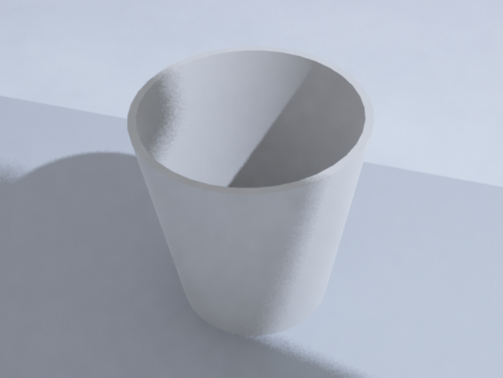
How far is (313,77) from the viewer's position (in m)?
0.308

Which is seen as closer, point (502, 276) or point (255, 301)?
point (255, 301)

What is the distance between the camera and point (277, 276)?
286mm

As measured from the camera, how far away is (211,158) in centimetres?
33.3

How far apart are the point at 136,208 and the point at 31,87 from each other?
12.5 centimetres

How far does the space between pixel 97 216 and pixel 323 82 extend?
130mm

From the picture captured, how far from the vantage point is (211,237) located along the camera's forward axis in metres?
0.270

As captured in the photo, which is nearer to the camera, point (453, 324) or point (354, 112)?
point (354, 112)

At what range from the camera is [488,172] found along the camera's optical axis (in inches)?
15.27

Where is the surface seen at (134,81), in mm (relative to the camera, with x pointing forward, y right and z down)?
(454, -67, -61)

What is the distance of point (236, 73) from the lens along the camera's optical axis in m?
0.316

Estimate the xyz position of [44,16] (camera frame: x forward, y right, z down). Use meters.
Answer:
(0.512, -0.134, -0.111)

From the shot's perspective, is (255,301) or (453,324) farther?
(453,324)

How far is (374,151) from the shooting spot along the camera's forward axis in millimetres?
402

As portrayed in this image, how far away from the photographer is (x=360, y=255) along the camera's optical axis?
348 mm

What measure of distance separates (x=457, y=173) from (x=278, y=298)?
0.447 ft

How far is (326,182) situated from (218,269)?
5.6cm

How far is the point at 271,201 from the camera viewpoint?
0.828ft

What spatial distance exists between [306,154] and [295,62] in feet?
0.131

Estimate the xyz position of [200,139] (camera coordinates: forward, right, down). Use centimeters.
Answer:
(32.5, -2.1, -2.0)

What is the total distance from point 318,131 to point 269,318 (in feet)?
0.250
